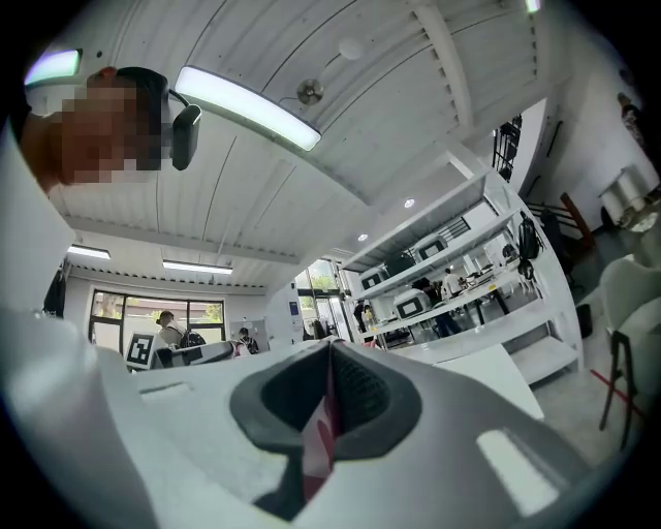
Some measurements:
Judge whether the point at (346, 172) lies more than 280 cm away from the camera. no
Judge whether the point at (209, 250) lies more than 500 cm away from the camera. no
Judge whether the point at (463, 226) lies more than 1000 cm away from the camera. no
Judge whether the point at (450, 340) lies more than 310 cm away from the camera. no
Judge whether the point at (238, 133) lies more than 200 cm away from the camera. no
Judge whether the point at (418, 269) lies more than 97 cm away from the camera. yes
